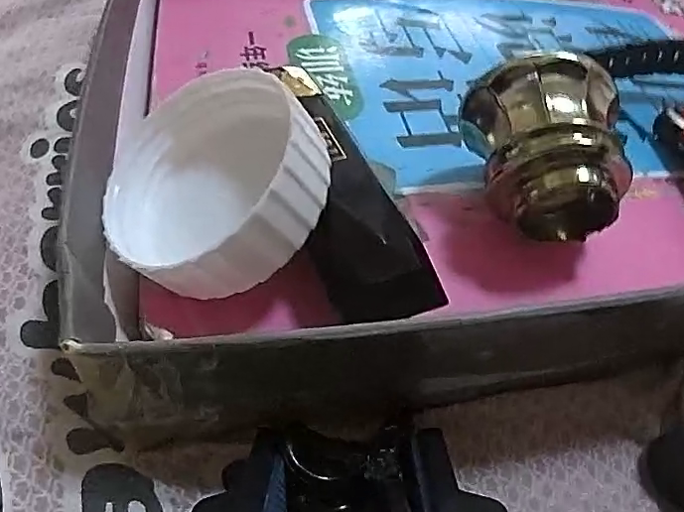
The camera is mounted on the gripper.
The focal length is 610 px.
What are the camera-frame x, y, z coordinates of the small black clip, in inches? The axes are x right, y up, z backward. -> -0.1, -1.4, -4.4
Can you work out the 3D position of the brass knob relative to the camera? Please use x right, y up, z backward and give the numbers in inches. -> 1.8, 1.1, -5.2
